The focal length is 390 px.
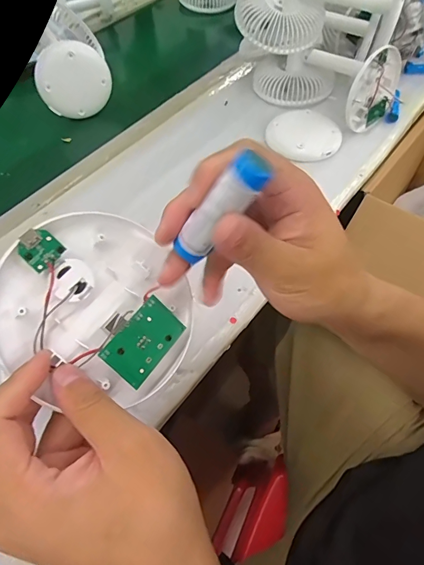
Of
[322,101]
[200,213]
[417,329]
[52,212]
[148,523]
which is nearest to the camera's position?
[148,523]

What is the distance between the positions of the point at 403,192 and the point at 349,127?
318 mm

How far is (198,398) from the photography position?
1167mm

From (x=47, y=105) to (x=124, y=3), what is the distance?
0.429 meters

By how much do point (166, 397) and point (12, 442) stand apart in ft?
0.723

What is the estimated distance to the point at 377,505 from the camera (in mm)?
338

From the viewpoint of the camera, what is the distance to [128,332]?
21.5cm

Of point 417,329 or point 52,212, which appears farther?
point 52,212

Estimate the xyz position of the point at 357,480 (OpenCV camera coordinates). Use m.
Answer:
(0.145, 0.197, 0.390)

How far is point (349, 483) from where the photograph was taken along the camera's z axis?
15.74 inches

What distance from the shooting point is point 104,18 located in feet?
2.699

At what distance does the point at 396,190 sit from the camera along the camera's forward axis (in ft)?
2.720

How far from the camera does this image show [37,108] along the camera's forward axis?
24.75 inches

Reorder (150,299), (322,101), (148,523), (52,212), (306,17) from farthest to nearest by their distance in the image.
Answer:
(322,101) > (306,17) > (52,212) > (150,299) > (148,523)

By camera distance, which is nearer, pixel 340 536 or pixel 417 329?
pixel 417 329

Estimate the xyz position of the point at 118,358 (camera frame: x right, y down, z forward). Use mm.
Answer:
(-50, 41, 210)

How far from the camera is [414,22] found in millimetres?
594

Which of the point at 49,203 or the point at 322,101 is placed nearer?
the point at 49,203

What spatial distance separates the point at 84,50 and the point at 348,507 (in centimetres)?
67.3

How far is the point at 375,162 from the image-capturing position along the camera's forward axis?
55.6cm

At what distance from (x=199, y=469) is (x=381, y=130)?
36.76 inches

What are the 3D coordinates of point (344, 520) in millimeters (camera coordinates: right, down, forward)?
(120, 216, 358)

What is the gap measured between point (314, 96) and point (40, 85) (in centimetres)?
42.2
